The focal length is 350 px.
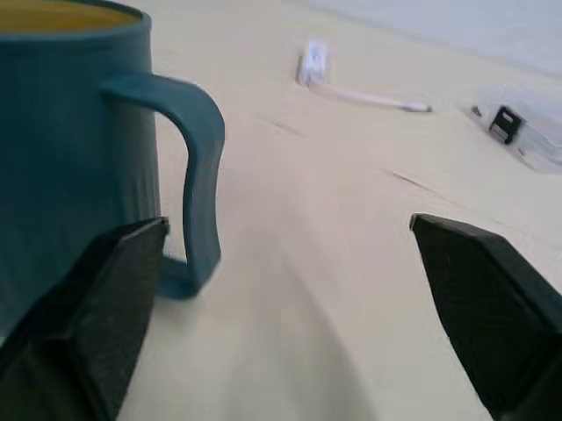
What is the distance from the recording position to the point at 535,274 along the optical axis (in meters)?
0.064

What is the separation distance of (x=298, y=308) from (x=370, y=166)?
133 millimetres

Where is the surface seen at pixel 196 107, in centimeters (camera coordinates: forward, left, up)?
(9.3, 2.1, 2.7)

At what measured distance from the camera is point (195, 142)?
89mm

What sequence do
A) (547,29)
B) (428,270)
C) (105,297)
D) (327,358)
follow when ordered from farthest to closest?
1. (547,29)
2. (327,358)
3. (428,270)
4. (105,297)

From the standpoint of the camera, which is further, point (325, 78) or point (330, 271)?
point (325, 78)

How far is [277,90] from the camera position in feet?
1.071

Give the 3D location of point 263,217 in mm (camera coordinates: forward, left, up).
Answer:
(184, 6, -4)

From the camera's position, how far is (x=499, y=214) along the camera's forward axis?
214 millimetres

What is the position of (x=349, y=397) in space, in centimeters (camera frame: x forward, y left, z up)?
(11.8, -2.5, -6.5)

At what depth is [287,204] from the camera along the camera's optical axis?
7.71 inches

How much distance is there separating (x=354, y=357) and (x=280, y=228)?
0.073 meters

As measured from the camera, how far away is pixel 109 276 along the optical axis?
6.4 centimetres

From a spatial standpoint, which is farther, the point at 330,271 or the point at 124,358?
the point at 330,271

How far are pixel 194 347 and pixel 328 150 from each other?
0.561 ft

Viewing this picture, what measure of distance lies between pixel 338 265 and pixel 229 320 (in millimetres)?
58

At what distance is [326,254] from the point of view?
0.555 ft

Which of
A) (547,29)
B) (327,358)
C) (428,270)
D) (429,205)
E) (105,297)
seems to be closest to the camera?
(105,297)

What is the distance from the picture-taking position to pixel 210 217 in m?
0.123

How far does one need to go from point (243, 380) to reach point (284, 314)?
31 mm

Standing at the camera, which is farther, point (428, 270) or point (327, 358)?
point (327, 358)

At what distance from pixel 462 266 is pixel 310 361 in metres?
0.073

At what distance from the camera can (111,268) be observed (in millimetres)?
65
